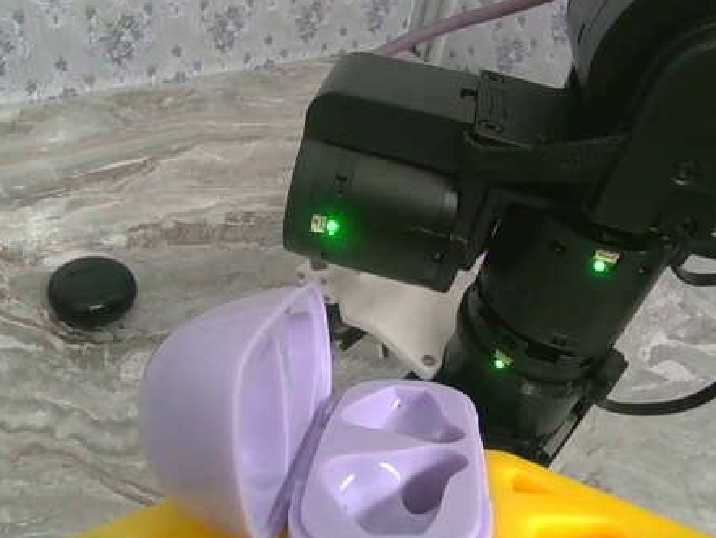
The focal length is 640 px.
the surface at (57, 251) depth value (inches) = 16.6
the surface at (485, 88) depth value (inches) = 8.1
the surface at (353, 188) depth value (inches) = 7.8
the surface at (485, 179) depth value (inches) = 7.5
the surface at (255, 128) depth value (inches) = 23.3
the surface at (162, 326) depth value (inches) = 15.3
